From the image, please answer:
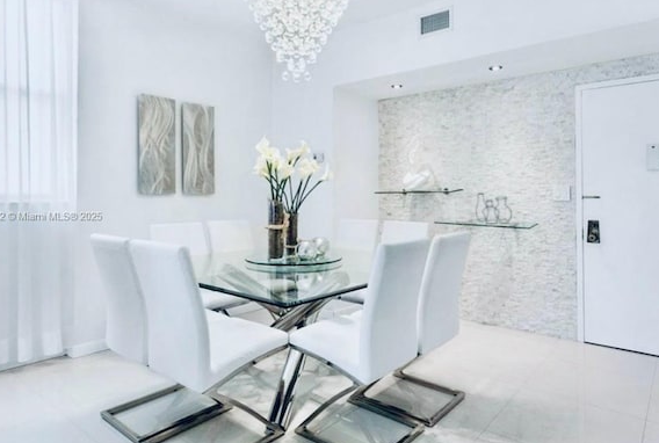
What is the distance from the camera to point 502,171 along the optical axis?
3952 millimetres

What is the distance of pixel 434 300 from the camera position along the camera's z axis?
7.56 feet

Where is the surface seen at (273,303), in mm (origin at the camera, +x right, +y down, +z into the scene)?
(-244, 353, 1944)

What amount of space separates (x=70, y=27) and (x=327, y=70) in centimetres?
215

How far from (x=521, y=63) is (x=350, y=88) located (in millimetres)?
1516

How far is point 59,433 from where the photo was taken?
7.28 feet

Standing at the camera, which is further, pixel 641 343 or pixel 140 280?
pixel 641 343

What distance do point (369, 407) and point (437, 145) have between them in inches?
106

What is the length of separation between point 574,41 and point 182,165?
124 inches

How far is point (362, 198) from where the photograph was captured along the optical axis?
181 inches

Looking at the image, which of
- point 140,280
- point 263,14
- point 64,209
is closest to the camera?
point 140,280

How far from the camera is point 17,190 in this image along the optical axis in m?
2.93

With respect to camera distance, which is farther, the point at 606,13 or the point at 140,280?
the point at 606,13

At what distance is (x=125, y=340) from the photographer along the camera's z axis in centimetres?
215

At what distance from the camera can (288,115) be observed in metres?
4.65

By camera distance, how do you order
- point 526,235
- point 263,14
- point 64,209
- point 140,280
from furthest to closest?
point 526,235 → point 64,209 → point 263,14 → point 140,280

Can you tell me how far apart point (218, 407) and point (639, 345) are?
3038mm

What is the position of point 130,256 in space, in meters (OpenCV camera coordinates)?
(-0.89, 0.16, 2.00)

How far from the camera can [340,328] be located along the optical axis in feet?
7.74

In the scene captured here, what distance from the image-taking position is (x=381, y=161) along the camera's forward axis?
476cm

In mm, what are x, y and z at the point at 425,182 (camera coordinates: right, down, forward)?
(901, -367, 4257)

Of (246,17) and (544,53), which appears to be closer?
(544,53)

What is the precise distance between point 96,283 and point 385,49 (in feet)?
9.92
